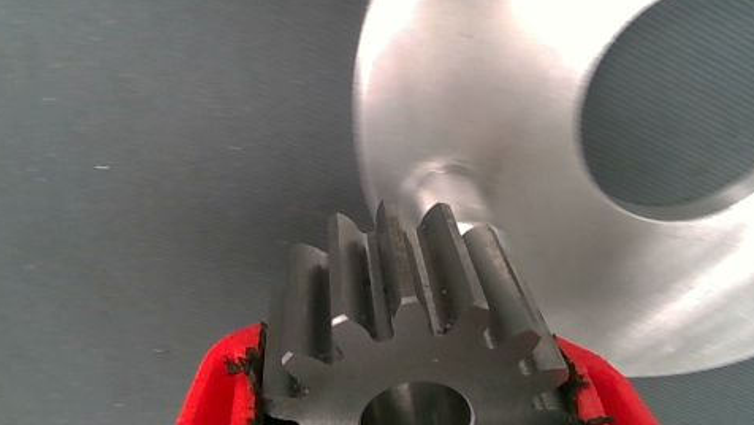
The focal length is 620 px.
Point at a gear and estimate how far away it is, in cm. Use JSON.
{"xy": [417, 367], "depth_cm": 7.6}
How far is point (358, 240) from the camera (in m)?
0.091
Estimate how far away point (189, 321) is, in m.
0.146
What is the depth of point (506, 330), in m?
0.076
